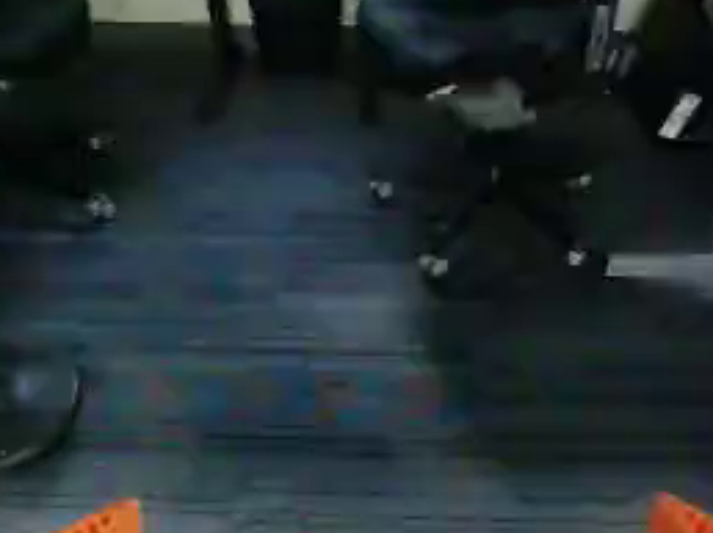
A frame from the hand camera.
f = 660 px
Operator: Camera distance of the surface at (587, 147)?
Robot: 2.110 m or so.
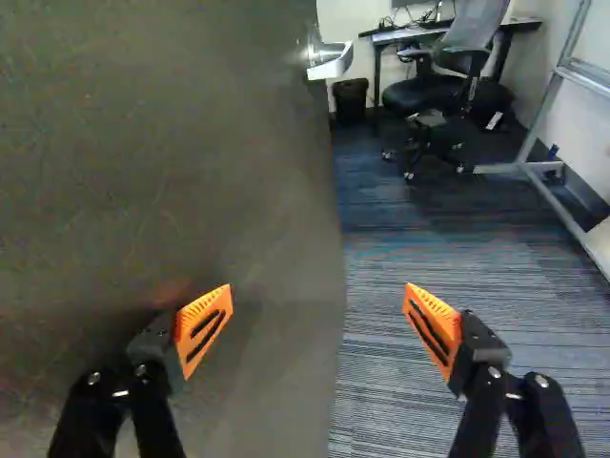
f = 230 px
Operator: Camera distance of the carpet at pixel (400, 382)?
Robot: 0.873 m or so.
